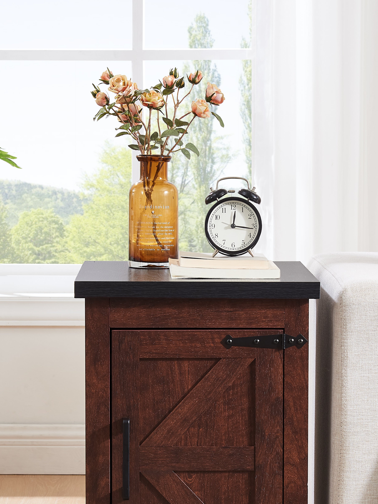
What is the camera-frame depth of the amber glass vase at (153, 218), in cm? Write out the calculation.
Edge pixels: (154, 155), (153, 267)
True size parallel to the image plane ≈ 18.9 cm
Apparent size = √((154 − 153)² + (267 − 155)²) = 112 px
Focal length ≈ 1860 px
Depth = focal length × true size ÷ apparent size = 1860 × 18.9 ÷ 112 = 313.9 cm
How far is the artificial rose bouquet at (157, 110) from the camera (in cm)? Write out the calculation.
Edge pixels: (94, 119), (222, 119)
True size parallel to the image plane ≈ 21.4 cm
Apparent size = 222 − 94 = 128 px
Depth = focal length × true size ÷ apparent size = 1860 × 21.4 ÷ 128 = 311.0 cm
